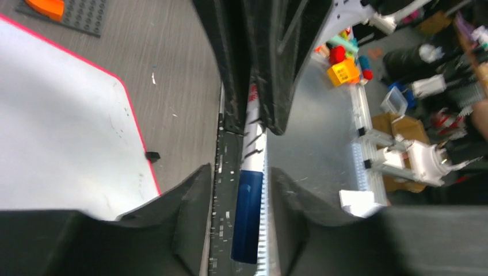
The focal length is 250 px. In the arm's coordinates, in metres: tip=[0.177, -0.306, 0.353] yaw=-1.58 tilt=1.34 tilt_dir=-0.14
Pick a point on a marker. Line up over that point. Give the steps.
Marker: pixel (252, 149)
Spot straight below the gripper: (144, 223)
Offset right in the image ~ -0.015 m, ignoring height (the point only appears right of the landing spot because of the viewpoint)
Offset up in the image ~ -0.005 m, ignoring height (the point only appears above the landing spot because of the viewpoint)
Image right, in the arm's axes = (cos(yaw), sin(yaw)) = (cos(-1.58), sin(-1.58)) = (-0.009, -1.000)
Image up, in the arm's axes = (-sin(yaw), cos(yaw)) = (1.000, -0.009)
Move = offset right * image right + offset up * image up = -0.015 * (-0.009, -1.000) + (-0.005) * (1.000, -0.009) = (-0.005, 0.015) m
Goal = tip + move = (0.177, -0.306) + (-0.005, 0.015) = (0.172, -0.291) m
Distance to move = sqrt((-0.005)**2 + 0.015**2) = 0.016 m
Lined up before moving (within 0.02 m)? 0.016 < 0.02, so yes
